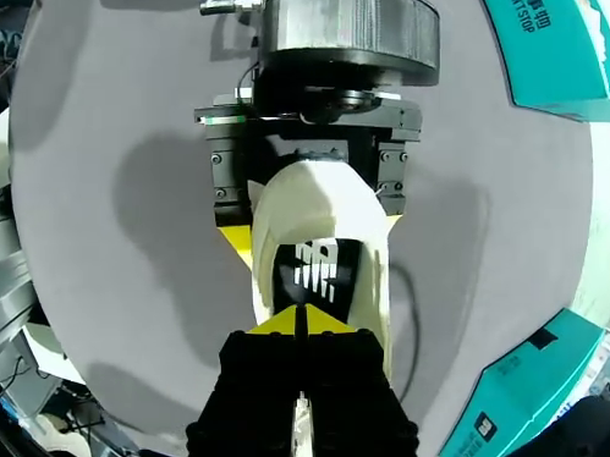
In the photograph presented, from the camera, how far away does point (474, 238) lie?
0.239 m

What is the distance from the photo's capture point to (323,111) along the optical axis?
0.386 feet

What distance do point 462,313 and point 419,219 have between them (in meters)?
0.148

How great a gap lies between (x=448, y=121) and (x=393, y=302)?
0.607ft

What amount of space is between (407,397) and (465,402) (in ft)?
0.582

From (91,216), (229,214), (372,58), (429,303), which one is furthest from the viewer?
(429,303)

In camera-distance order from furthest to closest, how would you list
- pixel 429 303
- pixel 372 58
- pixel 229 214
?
pixel 429 303, pixel 229 214, pixel 372 58

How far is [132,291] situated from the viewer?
20.3 centimetres

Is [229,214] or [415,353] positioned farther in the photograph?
[415,353]

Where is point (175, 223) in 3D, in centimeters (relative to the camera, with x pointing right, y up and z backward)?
(-10.6, 0.3, -19.5)

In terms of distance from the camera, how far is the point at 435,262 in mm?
238

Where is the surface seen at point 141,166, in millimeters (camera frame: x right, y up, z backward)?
(-136, 49, -180)

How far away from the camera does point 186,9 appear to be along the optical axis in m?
0.149

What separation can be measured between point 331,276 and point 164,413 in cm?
31.1

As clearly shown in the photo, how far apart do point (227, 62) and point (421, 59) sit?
0.168m

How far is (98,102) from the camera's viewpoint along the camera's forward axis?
0.516ft

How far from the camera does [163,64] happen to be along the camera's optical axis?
6.33 inches

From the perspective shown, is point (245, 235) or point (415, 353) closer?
point (245, 235)

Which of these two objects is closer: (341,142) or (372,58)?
(372,58)

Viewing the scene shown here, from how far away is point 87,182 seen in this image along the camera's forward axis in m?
0.173

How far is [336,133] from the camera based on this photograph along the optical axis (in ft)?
0.641

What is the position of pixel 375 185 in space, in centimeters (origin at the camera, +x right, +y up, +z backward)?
(4.7, 2.8, -16.4)

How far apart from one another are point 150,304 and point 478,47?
0.442 m
